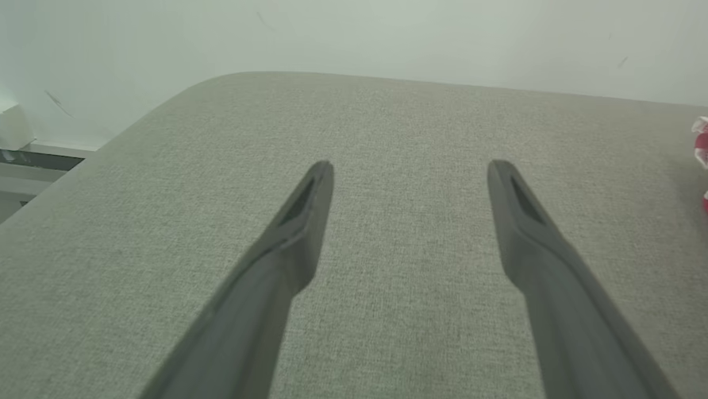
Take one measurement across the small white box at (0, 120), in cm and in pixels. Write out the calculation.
Actual size ≈ 10.0 cm
Edge pixels: (0, 100), (0, 149)
Apparent size = 149 - 100 = 49 px
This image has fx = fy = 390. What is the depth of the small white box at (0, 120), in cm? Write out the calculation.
Depth = focal length · actual size / apparent size = 390 · 10.0 / 49 = 79.6 cm
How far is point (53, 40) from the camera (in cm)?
67.3
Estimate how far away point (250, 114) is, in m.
0.39
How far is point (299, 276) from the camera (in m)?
0.09
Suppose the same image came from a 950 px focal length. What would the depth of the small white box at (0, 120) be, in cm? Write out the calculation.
Depth = focal length · actual size / apparent size = 950 · 10.0 / 49 = 193.9 cm
